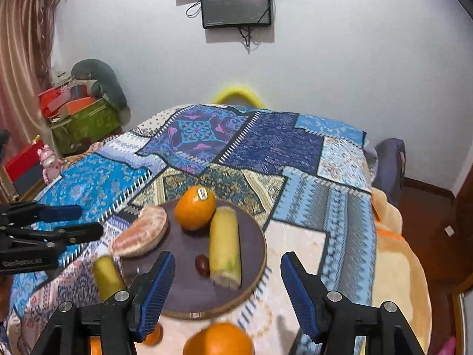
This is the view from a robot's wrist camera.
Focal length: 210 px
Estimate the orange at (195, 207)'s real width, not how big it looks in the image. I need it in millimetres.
Roughly 52 millimetres.
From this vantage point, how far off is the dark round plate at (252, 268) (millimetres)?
I'd estimate 237 millimetres.
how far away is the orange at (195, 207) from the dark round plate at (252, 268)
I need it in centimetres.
Somewhere around 10.6 centimetres.
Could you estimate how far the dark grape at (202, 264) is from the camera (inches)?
I'd estimate 9.5 inches.
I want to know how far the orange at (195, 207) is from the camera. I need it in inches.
Roughly 10.4 inches.
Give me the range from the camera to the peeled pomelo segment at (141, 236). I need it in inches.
About 10.0 inches from the camera.
